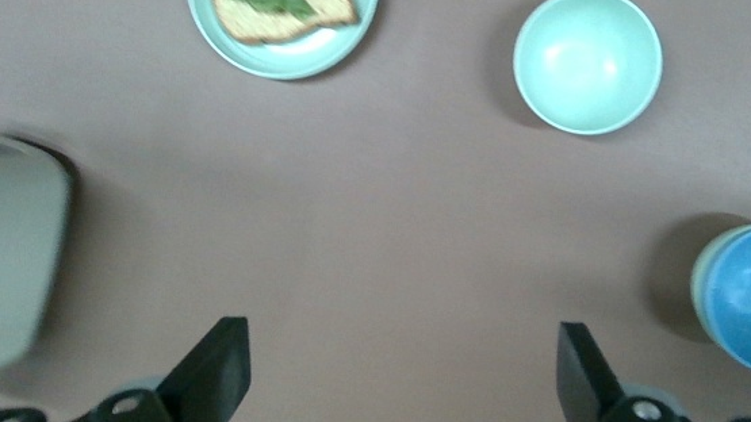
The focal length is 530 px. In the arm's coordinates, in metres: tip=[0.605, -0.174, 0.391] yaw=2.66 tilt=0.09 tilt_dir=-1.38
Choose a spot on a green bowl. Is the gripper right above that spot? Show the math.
Green bowl: at (702, 288)
Where the gripper would land: (449, 203)
Error right in the picture ≈ 0.236 m
Error up in the picture ≈ -0.076 m
Picture right, in the arm's axes = (cos(yaw), sin(yaw)) = (cos(2.66), sin(2.66)) = (-0.886, 0.463)
Picture up, in the arm's axes = (-sin(yaw), cos(yaw)) = (-0.463, -0.886)
Move = error right × picture right + error up × picture up = 0.236 × (-0.886, 0.463) + (-0.076) × (-0.463, -0.886) = (-0.174, 0.177) m
New position = tip + move = (0.605, -0.174) + (-0.174, 0.177) = (0.431, 0.003) m
Distance to move = √((-0.174)² + 0.177²) = 0.248 m
Lined up (within 0.02 m)? 0.248 ≥ 0.02, so no
